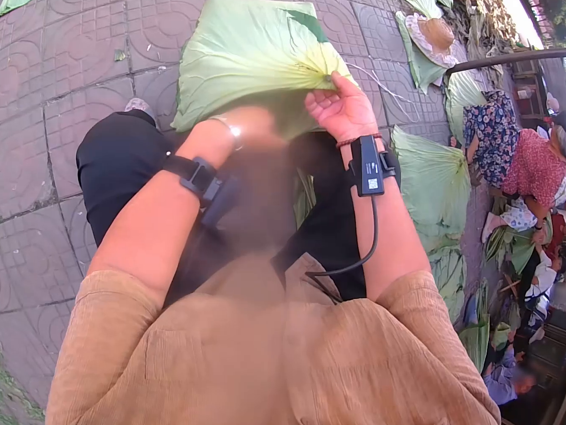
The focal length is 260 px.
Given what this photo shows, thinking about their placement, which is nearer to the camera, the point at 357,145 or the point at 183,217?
the point at 183,217

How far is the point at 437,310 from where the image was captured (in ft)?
0.786

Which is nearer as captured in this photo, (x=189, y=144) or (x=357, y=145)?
(x=189, y=144)

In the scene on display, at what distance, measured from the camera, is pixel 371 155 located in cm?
29.0

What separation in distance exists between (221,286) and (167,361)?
0.558 feet

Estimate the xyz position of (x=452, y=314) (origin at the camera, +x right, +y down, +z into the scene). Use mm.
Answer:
(1238, 727, 1464)

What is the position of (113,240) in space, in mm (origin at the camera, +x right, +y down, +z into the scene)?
(-173, 30, 225)

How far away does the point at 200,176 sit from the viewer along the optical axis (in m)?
0.265

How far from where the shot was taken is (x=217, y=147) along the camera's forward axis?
27.2cm

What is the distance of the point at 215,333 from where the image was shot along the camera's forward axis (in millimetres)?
211

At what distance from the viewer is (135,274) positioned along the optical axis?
22.5 cm

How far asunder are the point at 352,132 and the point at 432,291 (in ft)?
0.764

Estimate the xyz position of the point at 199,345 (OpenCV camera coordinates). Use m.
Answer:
(-0.067, 0.113, 0.189)

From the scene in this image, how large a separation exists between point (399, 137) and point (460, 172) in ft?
1.131

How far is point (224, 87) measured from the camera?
37.6cm

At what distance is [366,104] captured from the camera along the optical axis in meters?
0.335

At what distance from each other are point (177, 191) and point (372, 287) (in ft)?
0.899

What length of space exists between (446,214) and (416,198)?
0.753ft

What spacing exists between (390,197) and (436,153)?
2.891 ft

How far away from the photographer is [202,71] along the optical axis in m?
0.398
